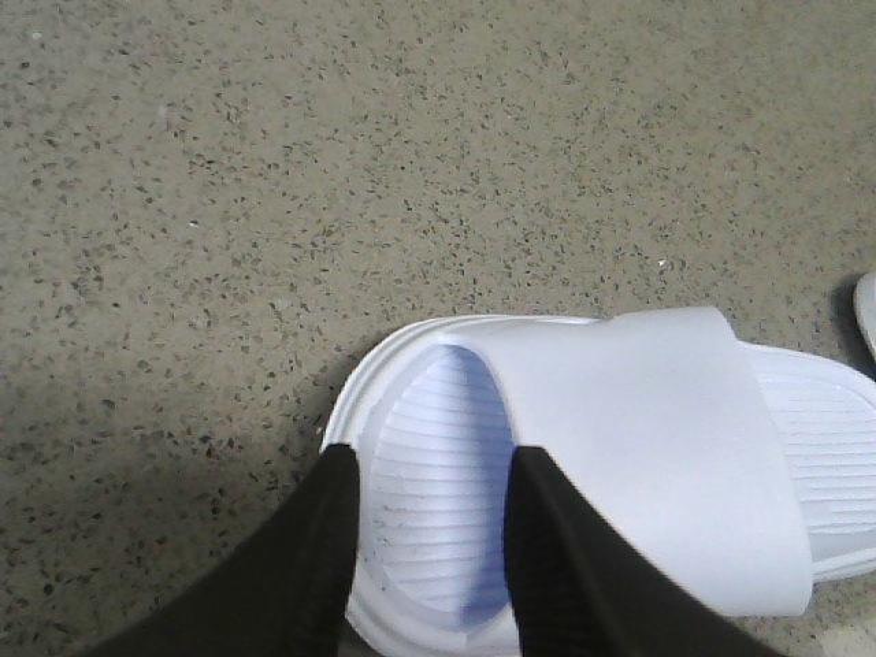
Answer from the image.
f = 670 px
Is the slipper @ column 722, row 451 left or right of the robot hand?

right

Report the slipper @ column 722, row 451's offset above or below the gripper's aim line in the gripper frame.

down by 1.2 inches

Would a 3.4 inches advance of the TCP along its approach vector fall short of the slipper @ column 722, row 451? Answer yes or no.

no

